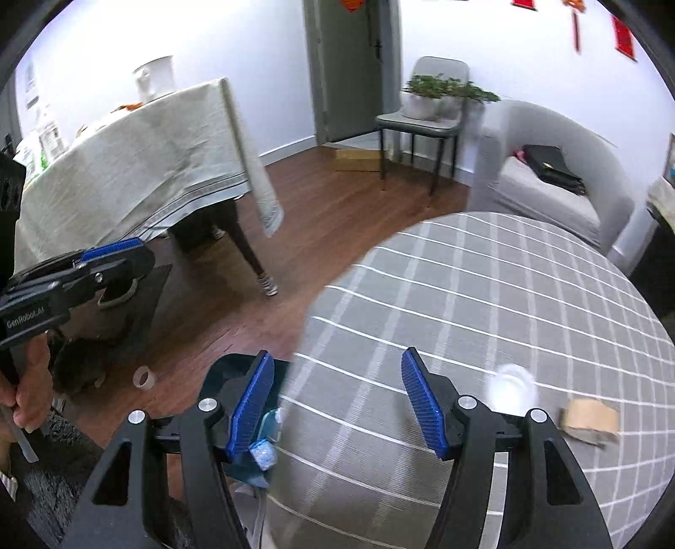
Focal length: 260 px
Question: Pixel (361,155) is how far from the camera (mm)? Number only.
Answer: 1605

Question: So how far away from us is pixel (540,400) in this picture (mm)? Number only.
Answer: 129

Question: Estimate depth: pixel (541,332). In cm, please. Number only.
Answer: 16.7

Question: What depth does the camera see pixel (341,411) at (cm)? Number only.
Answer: 14.6

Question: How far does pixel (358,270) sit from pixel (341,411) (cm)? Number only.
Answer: 12.1

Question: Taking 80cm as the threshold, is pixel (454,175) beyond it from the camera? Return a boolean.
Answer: True

